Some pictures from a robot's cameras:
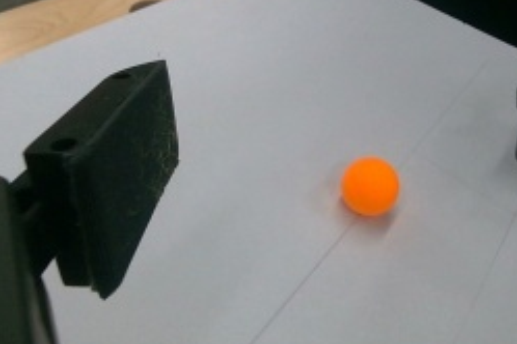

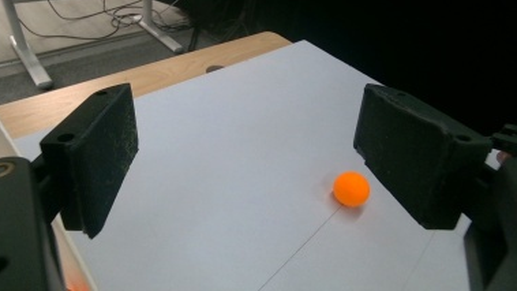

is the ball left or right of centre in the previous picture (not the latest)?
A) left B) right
B)
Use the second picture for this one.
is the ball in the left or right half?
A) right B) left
A)
